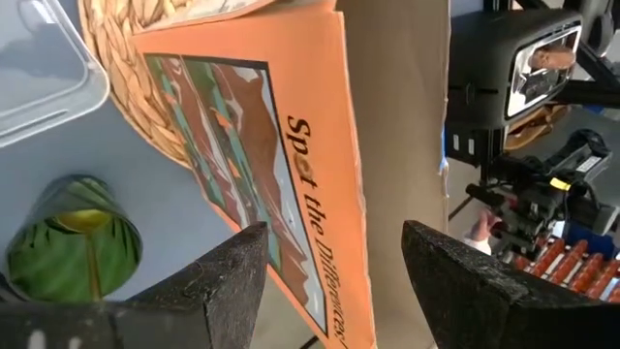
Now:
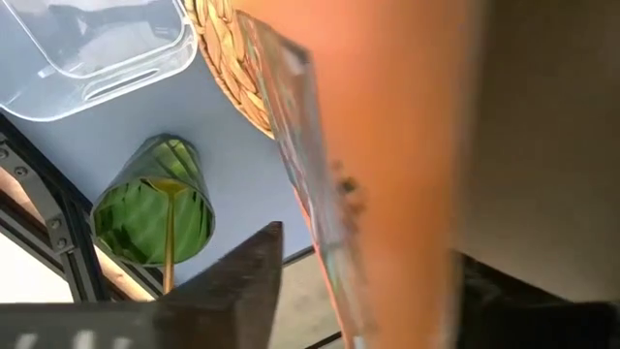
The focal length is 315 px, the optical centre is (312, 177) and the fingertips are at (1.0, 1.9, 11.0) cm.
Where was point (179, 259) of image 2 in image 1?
[107, 290]
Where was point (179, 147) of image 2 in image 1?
[93, 184]
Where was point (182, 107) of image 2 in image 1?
[91, 146]
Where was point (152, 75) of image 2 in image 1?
[61, 115]
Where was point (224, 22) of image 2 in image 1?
[128, 65]
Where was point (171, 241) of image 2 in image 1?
[96, 276]
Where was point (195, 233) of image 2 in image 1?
[121, 262]
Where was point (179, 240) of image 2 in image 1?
[105, 273]
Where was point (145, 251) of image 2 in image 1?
[66, 292]
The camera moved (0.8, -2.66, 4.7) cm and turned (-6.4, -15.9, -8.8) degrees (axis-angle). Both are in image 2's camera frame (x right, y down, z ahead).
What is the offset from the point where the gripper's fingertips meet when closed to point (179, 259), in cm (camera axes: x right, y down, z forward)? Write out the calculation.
In image 1: (107, 290)
Lens distortion: small
Without the rotation = (107, 290) rotated by (6.4, 15.9, 8.8) degrees = (208, 219)
Shift in y = 219 − 259 = -40 px
Pixels from centre = 219 − 177 = 42 px
Depth = (focal length × move down − pixels from centre × move ahead) ÷ shift = (315 × (-2.66) − 42 × 4.7) ÷ (-40) = (-837.9 − 197.4) ÷ (-40) = -1035.3 ÷ (-40) = 25.9 cm
Right of the camera = (x − centre x) × depth ÷ focal length = (179 − 312) × 25.9 ÷ 315 = -10.9 cm
Down from the camera = (y − centre y) × depth ÷ focal length = (259 − 177) × 25.9 ÷ 315 = 6.7 cm
From the fingertips = (right, down, depth) − fingertips = (-10.9, 6.7, 25.9) − (1.0, 1.9, 11.0) = (-11.9, 4.8, 14.9) cm
Between the fingers? no
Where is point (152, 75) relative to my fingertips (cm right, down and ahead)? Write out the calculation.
In image 1: (61, 115)
Lens distortion: small
Without the rotation = (61, 115) rotated by (6.4, 15.9, 8.8) degrees = (188, 63)
Shift in x = 188 − 152 = 36 px
Pixels from centre = 188 − 312 = -124 px
Depth = (focal length × move right − pixels from centre × move ahead) ÷ shift = (315 × 0.8 − (-124) × 4.7) ÷ 36 = (252 − (-582.8)) ÷ 36 = 834.8 ÷ 36 = 23.2 cm
Right of the camera = (x − centre x) × depth ÷ focal length = (152 − 312) × 23.2 ÷ 315 = -11.8 cm
Down from the camera = (y − centre y) × depth ÷ focal length = (75 − 177) × 23.2 ÷ 315 = -7.5 cm
From the fingertips = (right, down, depth) − fingertips = (-11.8, -7.5, 23.2) − (1.0, 1.9, 11.0) = (-12.8, -9.4, 12.2) cm
Between the fingers? no
